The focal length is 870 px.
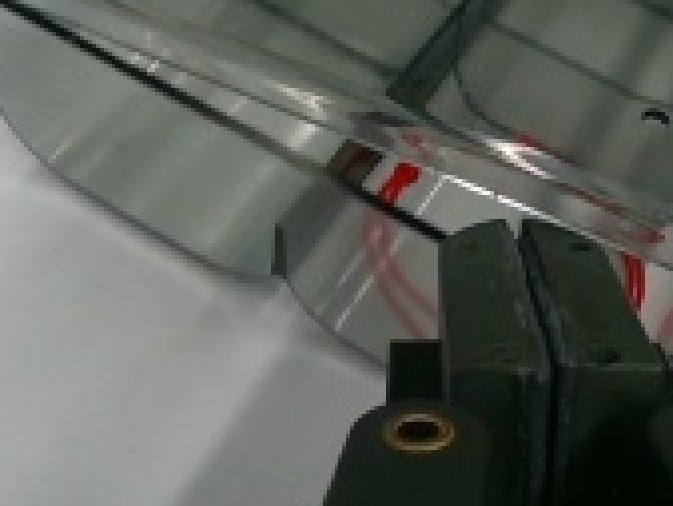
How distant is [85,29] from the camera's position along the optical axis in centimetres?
13.0

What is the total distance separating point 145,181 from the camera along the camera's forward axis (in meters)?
0.151

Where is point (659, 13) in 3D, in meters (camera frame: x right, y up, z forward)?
(0.080, 0.059, 0.206)

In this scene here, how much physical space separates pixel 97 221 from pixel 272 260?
41 millimetres

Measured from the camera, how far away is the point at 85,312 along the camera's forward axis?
15.8 cm

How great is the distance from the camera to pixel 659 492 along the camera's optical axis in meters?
0.067

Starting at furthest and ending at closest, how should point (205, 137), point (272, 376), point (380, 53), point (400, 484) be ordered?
1. point (380, 53)
2. point (272, 376)
3. point (205, 137)
4. point (400, 484)

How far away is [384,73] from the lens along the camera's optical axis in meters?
0.190

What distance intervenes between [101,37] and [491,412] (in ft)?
0.276

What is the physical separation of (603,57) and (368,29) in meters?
0.055

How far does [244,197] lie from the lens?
0.443ft

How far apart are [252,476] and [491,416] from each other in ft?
0.246

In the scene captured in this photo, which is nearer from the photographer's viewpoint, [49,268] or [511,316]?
[511,316]

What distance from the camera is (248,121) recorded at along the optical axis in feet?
0.404

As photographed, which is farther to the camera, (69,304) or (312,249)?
(69,304)

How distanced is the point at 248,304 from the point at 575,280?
81 mm

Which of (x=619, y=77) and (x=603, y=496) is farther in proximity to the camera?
(x=619, y=77)

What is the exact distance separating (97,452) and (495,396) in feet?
0.289

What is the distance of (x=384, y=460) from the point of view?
6.9 cm

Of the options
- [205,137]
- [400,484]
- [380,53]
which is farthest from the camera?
[380,53]

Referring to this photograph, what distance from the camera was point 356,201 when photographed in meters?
0.118

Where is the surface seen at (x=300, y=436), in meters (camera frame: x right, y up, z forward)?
(-0.006, -0.031, 0.148)

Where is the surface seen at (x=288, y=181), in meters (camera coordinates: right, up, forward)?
(-0.006, 0.010, 0.124)
